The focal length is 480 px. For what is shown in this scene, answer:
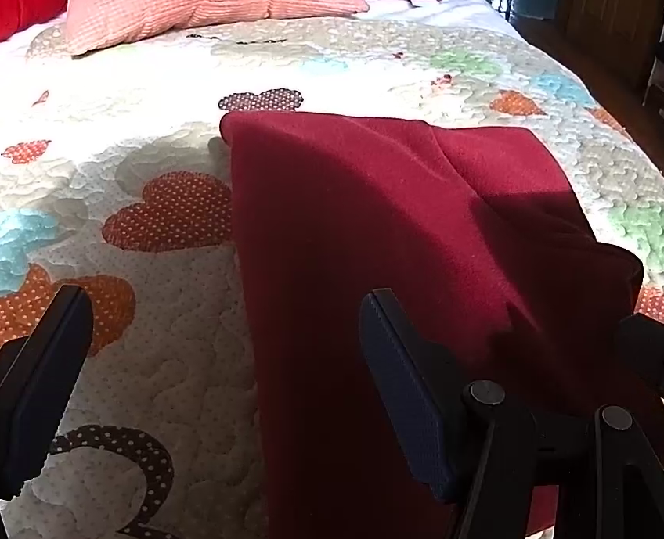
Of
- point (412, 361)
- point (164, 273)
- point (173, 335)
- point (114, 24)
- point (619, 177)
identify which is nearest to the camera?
point (412, 361)

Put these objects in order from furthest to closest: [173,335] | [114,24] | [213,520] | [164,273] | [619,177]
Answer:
[114,24] > [619,177] > [164,273] > [173,335] > [213,520]

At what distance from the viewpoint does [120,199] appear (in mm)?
304

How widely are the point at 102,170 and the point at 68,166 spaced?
0.031 meters

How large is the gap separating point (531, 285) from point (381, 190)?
8.3cm

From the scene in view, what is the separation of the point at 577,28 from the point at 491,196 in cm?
315.5

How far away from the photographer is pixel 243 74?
1.510 ft

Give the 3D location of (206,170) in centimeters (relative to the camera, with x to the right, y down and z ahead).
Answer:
(-9.1, -7.1, 33.7)

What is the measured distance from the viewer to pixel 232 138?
10.46 inches

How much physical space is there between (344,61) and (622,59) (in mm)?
2506

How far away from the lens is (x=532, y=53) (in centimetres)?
60.1

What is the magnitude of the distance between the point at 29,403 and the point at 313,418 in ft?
0.364

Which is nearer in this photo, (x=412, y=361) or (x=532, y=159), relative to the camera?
(x=412, y=361)

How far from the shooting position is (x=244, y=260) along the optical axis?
0.212m

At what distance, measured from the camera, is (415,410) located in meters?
0.089

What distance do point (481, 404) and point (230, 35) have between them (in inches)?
21.95

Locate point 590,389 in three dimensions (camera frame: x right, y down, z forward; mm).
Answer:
(102, 50, 167)

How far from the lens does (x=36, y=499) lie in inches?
6.16

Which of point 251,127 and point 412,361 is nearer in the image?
point 412,361

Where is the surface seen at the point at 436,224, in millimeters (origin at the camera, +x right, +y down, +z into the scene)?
(47, -19, 214)

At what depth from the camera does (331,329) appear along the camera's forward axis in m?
0.185

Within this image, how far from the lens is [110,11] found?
448mm

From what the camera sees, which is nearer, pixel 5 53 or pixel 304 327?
pixel 304 327
